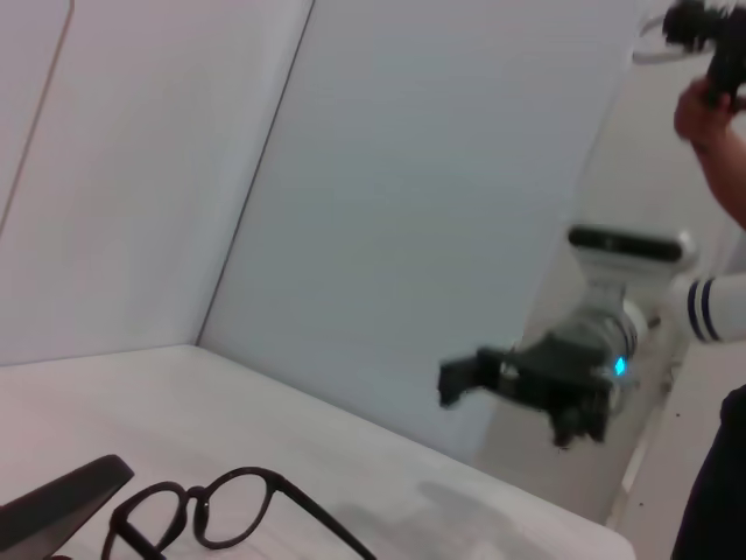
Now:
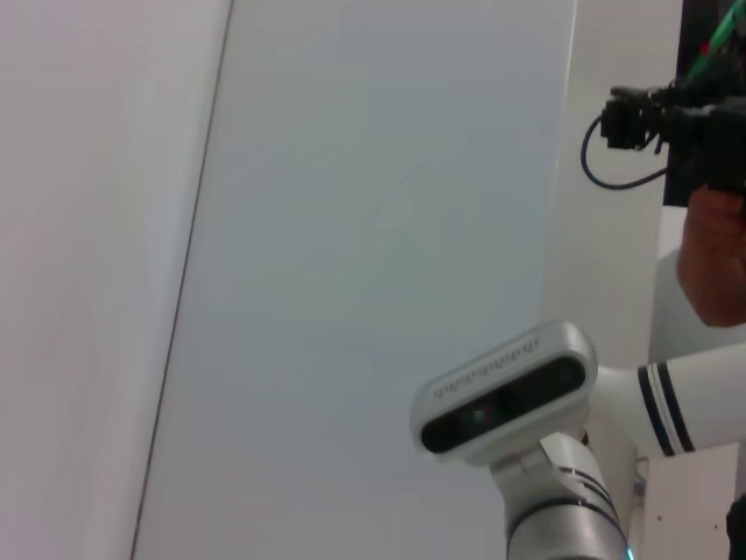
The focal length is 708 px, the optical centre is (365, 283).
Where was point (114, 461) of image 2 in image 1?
[208, 223]
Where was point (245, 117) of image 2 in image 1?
out of view
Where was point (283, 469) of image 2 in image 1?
[338, 262]
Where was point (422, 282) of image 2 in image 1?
[485, 129]
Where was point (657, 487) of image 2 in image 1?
[684, 387]
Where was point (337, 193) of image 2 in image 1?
[429, 35]
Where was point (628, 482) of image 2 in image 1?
[658, 379]
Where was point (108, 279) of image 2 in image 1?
[225, 71]
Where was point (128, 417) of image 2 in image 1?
[224, 192]
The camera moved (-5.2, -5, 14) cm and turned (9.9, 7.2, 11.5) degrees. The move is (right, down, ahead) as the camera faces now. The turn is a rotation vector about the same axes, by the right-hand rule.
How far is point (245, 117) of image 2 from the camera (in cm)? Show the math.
Same point in image 1: out of view, so can't triangulate
Estimated depth ≈ 82.6 cm
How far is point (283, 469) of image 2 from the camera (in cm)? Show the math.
Same point in image 1: (338, 262)
Lens distortion: small
With the camera's turn undone = (338, 262) rotated by (-9.9, -7.2, -11.5) degrees = (256, 400)
Parallax in y = 400 - 469 = -69 px
Pixels from centre = 400 - 283 = 117 px
Depth = (focal length · move down - pixels from centre · move ahead) / parallax = (708 · (-5) - 117 · 14) / (-69) = (-3540 - 1638) / (-69) = -5178 / (-69) = 75.0 cm
